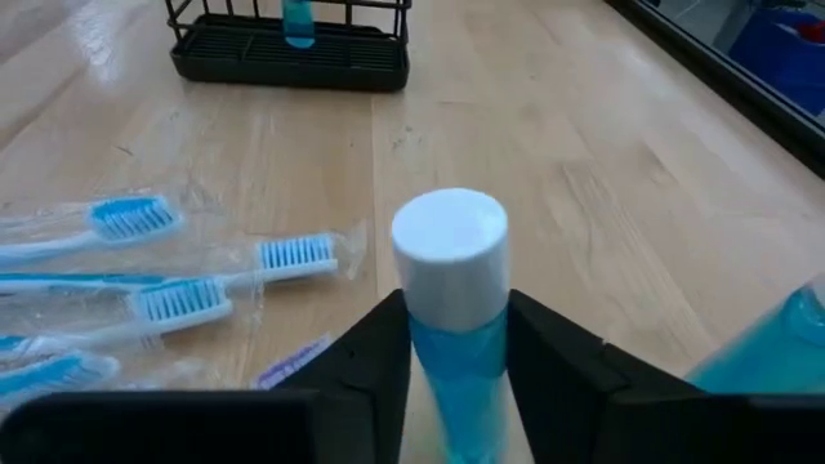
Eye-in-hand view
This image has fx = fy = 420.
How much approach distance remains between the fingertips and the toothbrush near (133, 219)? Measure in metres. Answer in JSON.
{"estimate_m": 0.039}

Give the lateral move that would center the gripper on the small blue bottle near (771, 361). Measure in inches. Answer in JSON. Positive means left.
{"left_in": -3.3}

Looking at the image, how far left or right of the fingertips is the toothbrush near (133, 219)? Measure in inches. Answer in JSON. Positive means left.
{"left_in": 4.2}

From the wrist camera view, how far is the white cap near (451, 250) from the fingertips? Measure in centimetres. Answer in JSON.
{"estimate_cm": 3.7}

